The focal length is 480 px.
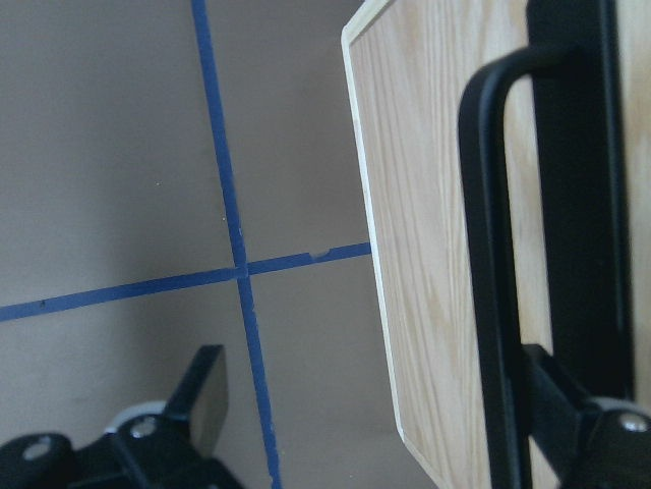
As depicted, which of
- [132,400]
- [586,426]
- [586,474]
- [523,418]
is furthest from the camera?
[132,400]

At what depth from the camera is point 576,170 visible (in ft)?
0.460

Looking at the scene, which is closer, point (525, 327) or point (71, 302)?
point (525, 327)

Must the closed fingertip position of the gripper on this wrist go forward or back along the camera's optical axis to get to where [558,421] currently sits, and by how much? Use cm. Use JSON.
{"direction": "back", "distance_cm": 4.5}

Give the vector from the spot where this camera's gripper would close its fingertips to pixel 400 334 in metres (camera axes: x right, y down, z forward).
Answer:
(0.036, 0.026, 0.178)

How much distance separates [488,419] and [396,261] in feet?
0.581

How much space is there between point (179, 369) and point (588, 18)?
0.315 m

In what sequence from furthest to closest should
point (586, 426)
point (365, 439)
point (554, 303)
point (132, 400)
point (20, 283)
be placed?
1. point (365, 439)
2. point (132, 400)
3. point (20, 283)
4. point (554, 303)
5. point (586, 426)

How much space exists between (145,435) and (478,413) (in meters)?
0.195

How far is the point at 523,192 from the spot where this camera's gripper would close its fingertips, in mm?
83

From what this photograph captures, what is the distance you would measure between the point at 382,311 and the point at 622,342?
23.4 cm

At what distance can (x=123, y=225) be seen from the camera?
319 mm

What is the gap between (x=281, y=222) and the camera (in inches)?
13.56

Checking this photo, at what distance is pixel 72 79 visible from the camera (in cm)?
30.2

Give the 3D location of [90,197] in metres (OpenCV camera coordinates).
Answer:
(-0.160, -0.030, 0.312)

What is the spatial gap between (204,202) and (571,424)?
273 mm

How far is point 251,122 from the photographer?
13.04 inches

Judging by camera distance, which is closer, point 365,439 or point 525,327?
point 525,327

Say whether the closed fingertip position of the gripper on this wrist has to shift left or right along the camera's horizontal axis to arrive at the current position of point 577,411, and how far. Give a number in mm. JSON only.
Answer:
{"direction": "right", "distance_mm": 44}

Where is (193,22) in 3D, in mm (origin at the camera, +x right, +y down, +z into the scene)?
(-93, -146, 315)

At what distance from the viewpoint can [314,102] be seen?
341 mm

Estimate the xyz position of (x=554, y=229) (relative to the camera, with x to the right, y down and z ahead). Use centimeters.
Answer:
(7.1, -0.4, 15.3)

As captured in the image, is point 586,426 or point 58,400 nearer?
point 586,426

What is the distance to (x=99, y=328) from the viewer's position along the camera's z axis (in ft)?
1.058

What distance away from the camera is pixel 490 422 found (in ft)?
0.472

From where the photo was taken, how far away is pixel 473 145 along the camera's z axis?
128mm

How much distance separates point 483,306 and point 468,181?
0.118 feet
